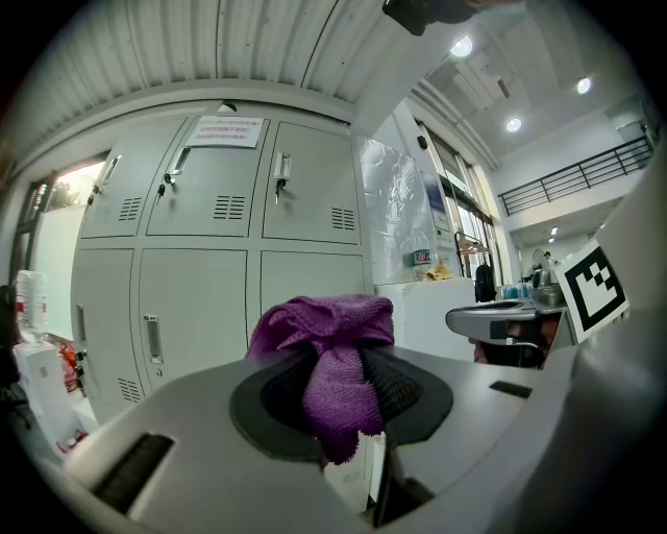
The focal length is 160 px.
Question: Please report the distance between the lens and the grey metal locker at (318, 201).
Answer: 15.8 inches.

